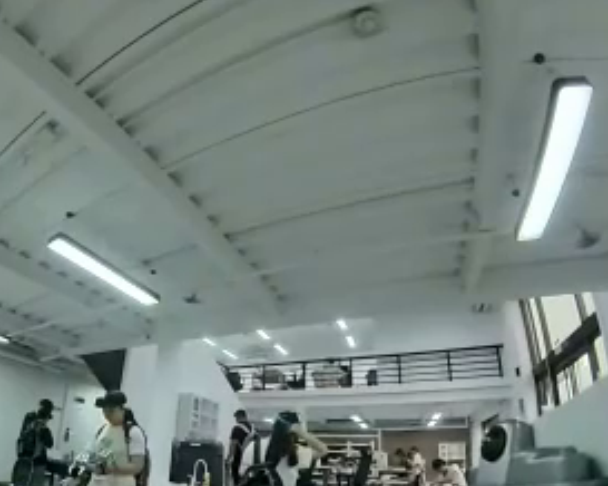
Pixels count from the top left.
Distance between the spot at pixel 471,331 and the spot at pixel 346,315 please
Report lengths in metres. about 3.13 metres
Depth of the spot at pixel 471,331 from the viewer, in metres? about 5.52 metres
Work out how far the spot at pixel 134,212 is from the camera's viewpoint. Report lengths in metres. about 2.38 metres
